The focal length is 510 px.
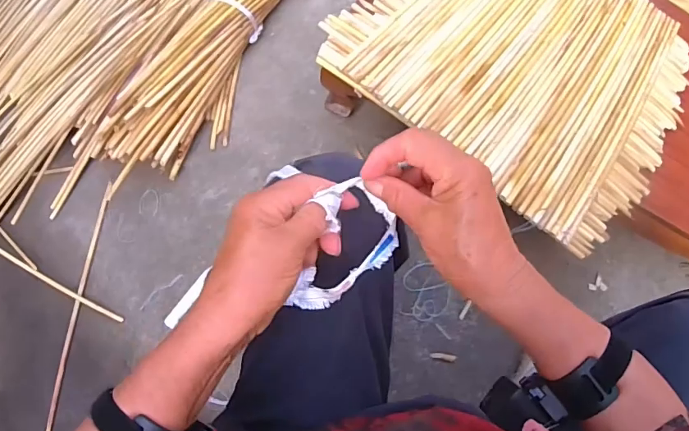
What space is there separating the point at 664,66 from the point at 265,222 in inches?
28.94

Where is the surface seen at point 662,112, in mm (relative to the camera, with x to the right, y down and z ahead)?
(507, -158, 675)

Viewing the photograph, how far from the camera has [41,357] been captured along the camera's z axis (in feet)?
2.48

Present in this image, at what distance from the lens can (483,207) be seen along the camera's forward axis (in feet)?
0.97

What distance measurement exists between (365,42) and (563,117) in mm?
298

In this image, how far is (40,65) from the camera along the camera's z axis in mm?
813

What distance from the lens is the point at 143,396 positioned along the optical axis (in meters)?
0.28

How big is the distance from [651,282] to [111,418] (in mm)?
912

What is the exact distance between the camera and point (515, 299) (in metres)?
0.29

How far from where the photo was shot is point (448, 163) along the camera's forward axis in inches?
11.82

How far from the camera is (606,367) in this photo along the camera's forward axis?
0.28 m

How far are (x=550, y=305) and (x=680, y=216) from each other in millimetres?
523

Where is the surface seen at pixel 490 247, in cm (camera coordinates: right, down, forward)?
(8.8, 2.0, 29.4)

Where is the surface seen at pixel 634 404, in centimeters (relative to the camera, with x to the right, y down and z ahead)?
(18.8, 12.4, 27.2)

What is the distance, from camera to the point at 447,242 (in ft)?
0.98

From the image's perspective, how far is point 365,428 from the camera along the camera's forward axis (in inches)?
15.41
